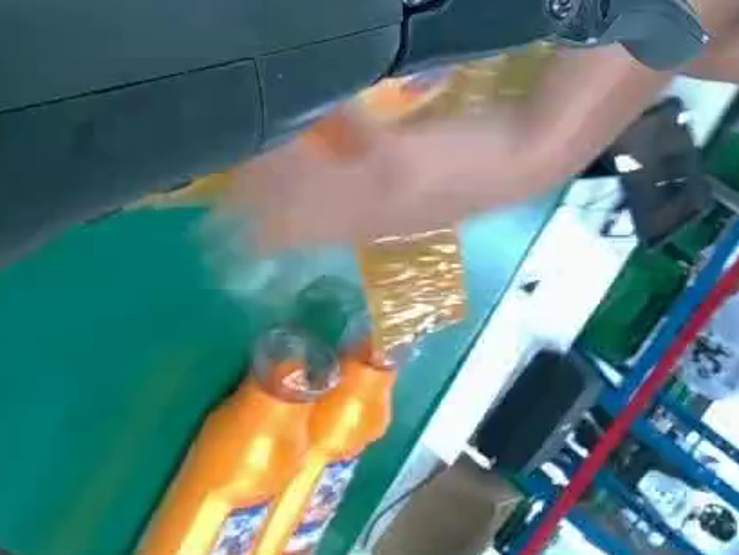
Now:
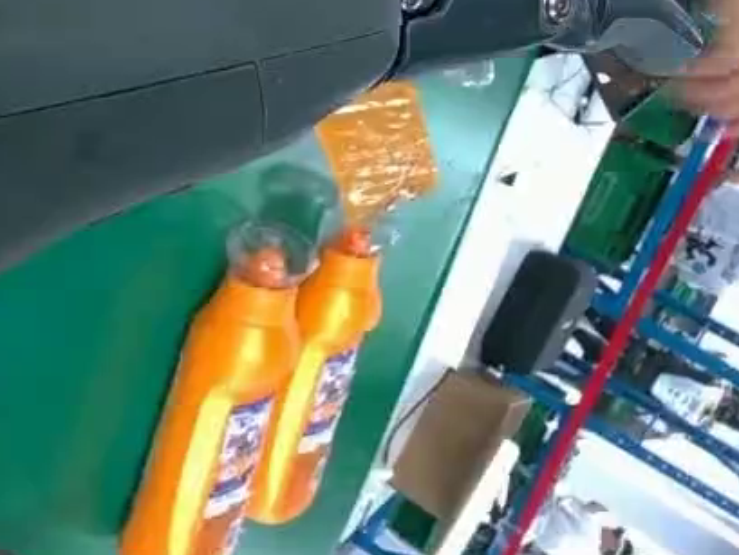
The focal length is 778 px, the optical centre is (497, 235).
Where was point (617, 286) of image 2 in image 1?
[619, 380]
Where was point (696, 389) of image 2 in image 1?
[683, 491]
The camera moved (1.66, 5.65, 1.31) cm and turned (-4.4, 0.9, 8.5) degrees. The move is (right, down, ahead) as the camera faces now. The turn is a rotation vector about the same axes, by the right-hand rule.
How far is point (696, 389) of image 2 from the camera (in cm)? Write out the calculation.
Match in image 1: (683, 491)
Lens distortion: small
Without the rotation = (683, 491) rotated by (4.4, -0.9, -8.5) degrees = (697, 397)
Disparity in y = 397 - 389 = 8 px, too small to triangulate
Depth by eye: about 413.5 cm
